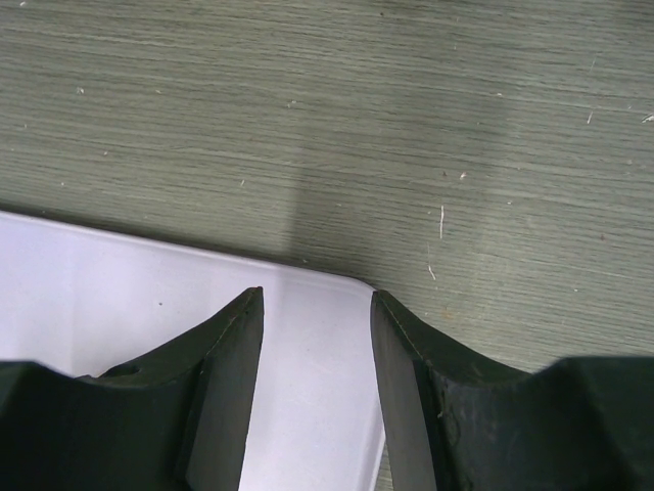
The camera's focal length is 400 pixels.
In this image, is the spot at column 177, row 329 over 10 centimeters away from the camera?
Yes.
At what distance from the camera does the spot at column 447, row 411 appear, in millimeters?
Depth: 60 millimeters.
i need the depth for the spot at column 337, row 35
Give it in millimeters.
Depth: 196 millimeters.
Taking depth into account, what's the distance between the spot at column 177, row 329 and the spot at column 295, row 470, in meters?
Roughly 0.107 meters.
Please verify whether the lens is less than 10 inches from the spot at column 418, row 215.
Yes.
